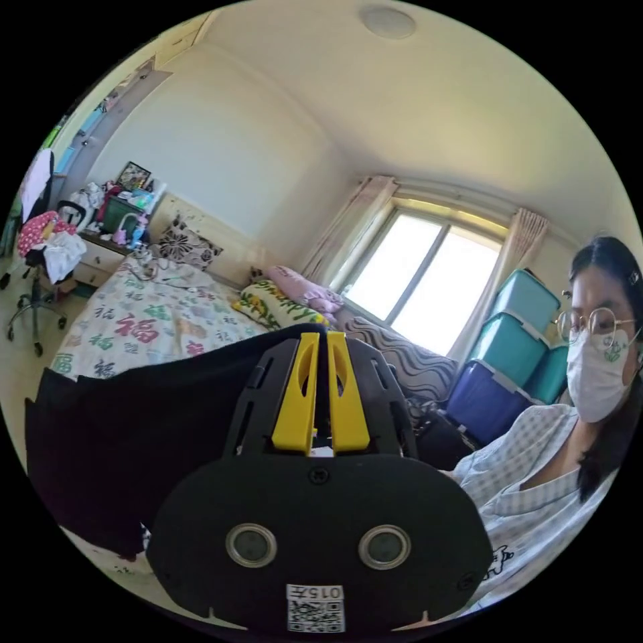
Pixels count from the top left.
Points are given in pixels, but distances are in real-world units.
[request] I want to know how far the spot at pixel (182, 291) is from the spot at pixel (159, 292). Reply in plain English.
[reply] Somewhere around 0.25 metres.
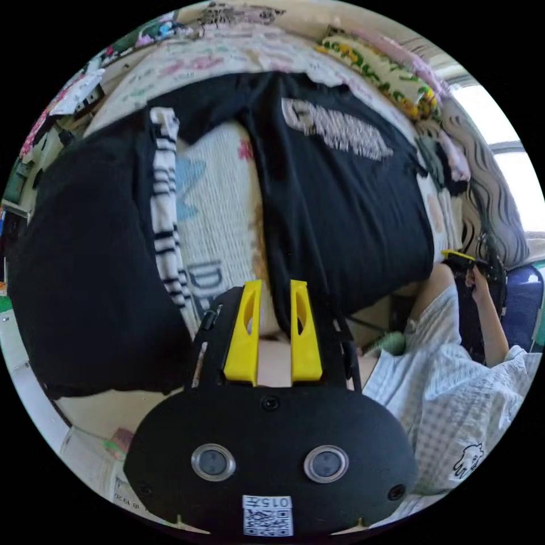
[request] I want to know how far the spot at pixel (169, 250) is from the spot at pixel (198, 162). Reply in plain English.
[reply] Somewhere around 0.15 metres.
